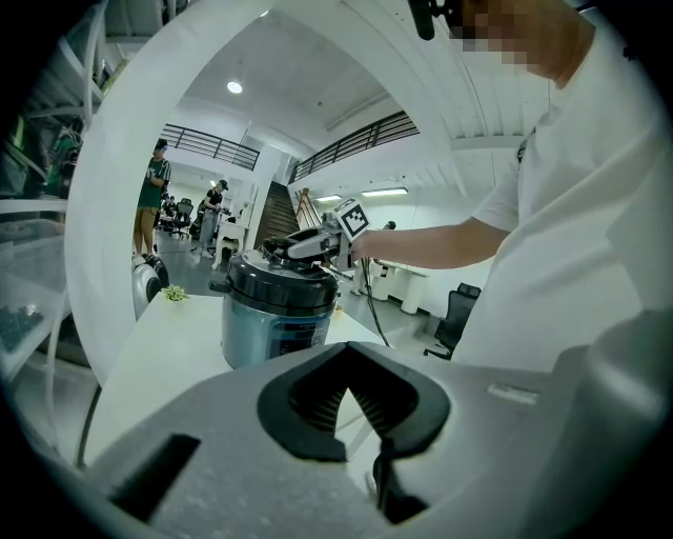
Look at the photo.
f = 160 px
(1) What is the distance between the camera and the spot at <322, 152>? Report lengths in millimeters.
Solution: 4327 mm
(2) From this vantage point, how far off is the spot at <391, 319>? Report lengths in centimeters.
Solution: 226 cm
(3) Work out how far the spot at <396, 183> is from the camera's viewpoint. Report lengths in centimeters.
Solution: 330 cm
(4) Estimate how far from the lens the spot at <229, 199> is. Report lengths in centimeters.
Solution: 493 cm
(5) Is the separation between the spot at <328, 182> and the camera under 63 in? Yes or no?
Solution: no
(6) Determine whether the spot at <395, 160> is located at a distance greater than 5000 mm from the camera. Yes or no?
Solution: no
